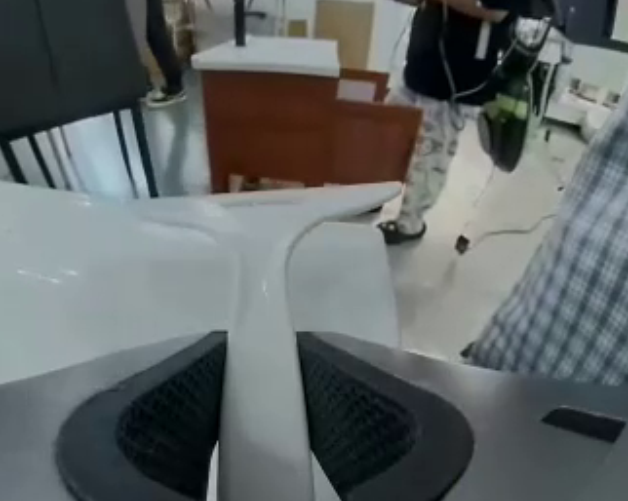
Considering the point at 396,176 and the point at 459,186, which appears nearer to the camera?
the point at 396,176

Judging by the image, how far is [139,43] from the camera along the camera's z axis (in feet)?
1.47

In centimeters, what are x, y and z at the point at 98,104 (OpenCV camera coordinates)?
(-46.3, -30.7, 47.7)

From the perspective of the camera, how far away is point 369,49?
103.22 inches

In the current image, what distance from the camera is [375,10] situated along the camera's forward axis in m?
2.34

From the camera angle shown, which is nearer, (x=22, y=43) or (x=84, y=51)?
(x=22, y=43)

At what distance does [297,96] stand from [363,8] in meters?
2.56

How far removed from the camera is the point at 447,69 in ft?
2.46

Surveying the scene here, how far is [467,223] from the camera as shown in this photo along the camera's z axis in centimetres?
146.8

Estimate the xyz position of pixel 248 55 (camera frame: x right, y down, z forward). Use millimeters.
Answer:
(-172, -557, 712)

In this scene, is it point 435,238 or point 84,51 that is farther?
point 435,238

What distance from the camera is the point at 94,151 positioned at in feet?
4.23

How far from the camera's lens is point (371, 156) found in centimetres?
87.1

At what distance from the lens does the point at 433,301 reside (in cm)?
113.6

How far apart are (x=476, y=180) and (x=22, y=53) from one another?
6.998 ft

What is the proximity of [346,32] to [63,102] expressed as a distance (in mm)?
2946

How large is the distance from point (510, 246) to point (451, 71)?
980 mm

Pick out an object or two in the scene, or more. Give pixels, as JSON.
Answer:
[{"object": "squeegee", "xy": [264, 346]}]
